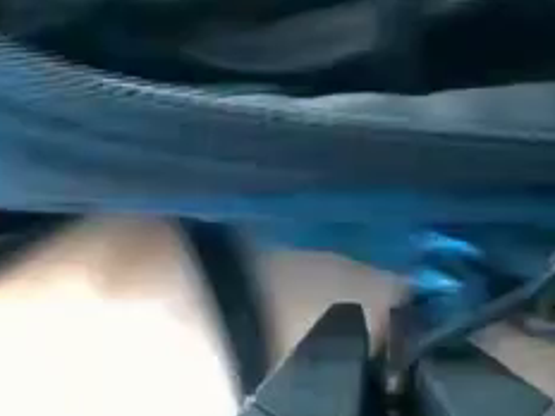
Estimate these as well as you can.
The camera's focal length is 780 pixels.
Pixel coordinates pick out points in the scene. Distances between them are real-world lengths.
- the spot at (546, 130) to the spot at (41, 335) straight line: 19.7 cm.
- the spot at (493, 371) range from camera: 8.0 cm.
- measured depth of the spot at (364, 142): 9.6 cm.
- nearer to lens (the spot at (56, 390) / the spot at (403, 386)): The spot at (403, 386).
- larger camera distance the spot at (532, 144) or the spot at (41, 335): The spot at (41, 335).
